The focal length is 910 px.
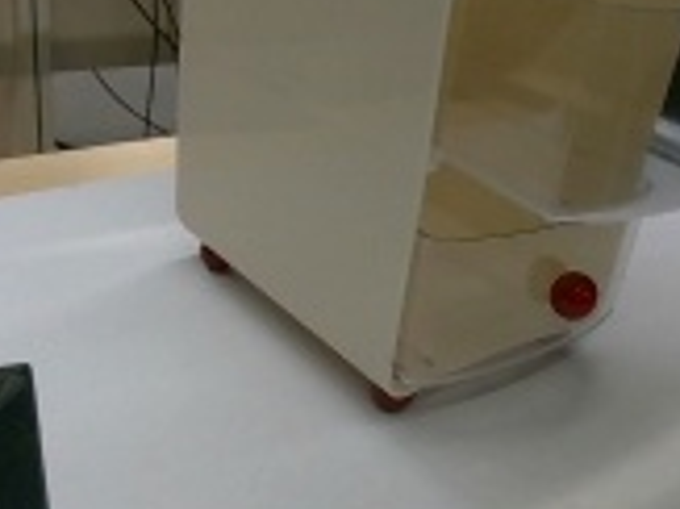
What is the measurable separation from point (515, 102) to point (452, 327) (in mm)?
97

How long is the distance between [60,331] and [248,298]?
84 mm

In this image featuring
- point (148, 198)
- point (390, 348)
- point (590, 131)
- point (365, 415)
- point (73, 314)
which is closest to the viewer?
point (590, 131)

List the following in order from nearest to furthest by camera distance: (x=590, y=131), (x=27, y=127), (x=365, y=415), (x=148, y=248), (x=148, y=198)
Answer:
(x=590, y=131)
(x=365, y=415)
(x=148, y=248)
(x=148, y=198)
(x=27, y=127)

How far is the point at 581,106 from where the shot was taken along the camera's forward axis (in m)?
0.241

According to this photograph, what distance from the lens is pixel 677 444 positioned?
1.140 feet

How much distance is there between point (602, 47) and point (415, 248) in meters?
0.091

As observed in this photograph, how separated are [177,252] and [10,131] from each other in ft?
4.628

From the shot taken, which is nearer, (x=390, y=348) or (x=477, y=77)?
(x=477, y=77)

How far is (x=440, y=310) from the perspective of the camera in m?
0.316

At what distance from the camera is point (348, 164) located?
0.315 meters

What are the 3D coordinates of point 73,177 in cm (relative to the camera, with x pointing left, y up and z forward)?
(15.6, 4.4, 54.4)

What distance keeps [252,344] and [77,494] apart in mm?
109

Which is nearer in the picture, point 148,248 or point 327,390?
point 327,390

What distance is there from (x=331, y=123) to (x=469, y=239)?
62mm

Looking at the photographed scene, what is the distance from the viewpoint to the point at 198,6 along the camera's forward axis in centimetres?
37.2

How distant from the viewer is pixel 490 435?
1.112 ft

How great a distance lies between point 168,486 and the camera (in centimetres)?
29.4

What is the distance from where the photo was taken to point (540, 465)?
32.5cm

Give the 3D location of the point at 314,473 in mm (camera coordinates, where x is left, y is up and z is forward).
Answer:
(8, -76, 308)

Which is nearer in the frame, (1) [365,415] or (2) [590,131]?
(2) [590,131]

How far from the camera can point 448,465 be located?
1.047 ft

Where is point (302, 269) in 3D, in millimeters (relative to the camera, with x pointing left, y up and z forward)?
(14, -6, 351)
